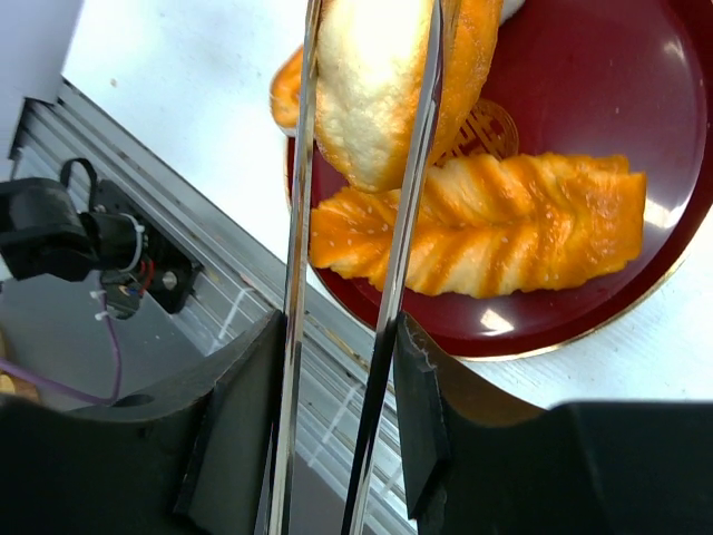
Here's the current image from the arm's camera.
Find how much deeper the dark red plate @ (591, 100) is than the surface at (353, 83) in this image. Answer in centimetres. Just the number.
=> 8.8
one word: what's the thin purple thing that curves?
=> Cable
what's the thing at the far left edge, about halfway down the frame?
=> It's a black mechanical device with some wires attached.
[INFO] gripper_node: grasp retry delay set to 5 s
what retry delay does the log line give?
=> 5 s
How far into the scene is the surface at (488, 233), counting from the camera (centimetres)? Just the number.
=> 28.4
Which is closer to where the photo was taken from, the surface at (465, 153) or the surface at (27, 264)?
=> surface at (465, 153)
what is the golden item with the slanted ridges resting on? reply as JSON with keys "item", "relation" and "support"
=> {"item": "ridged golden bread", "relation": "on", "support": "dark red plate"}
Tell me the distance from the viewpoint to the braided loaf @ (490, 229). Answer in centimetres. Just the number.
=> 28.5
